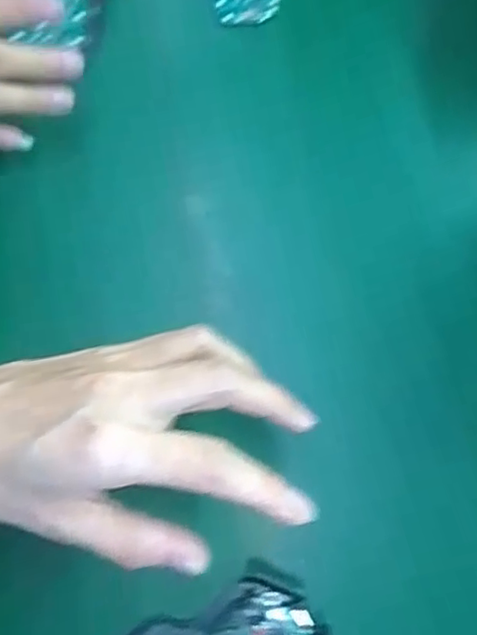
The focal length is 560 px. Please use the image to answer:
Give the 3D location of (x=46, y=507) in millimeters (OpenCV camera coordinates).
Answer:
(-71, 65, 227)

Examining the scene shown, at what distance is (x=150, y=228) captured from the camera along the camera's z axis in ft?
2.057

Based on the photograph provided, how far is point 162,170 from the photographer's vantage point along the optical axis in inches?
22.42

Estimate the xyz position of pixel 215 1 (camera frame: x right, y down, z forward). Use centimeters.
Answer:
(-1.7, -22.0, 34.3)

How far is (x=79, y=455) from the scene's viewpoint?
0.213 metres

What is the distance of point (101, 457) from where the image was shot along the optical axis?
0.696ft

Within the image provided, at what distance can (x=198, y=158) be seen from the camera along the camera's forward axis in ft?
1.861

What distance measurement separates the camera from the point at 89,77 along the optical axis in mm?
445

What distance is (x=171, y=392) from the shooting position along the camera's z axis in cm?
22.7

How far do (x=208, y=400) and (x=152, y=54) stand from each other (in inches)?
12.98

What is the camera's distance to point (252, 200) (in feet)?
2.033

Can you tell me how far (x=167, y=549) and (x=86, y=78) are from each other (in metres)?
0.375

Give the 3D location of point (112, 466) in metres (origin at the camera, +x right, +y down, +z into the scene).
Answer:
(-0.044, 0.047, 0.212)

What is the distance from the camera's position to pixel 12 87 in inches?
11.18
